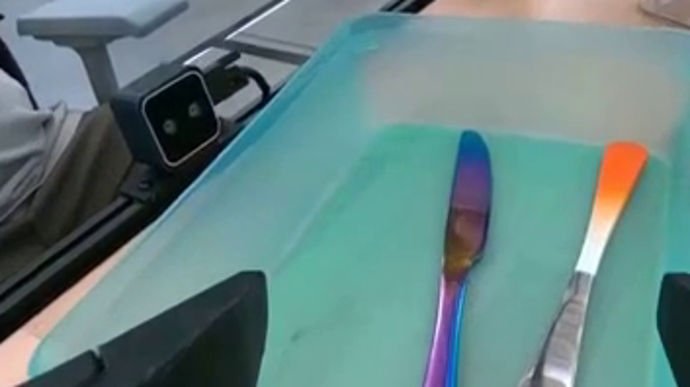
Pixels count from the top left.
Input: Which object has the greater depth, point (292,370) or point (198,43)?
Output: point (198,43)
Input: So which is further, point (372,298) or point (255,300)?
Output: point (372,298)
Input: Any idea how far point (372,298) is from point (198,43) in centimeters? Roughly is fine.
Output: 243
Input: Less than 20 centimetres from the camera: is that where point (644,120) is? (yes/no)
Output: no
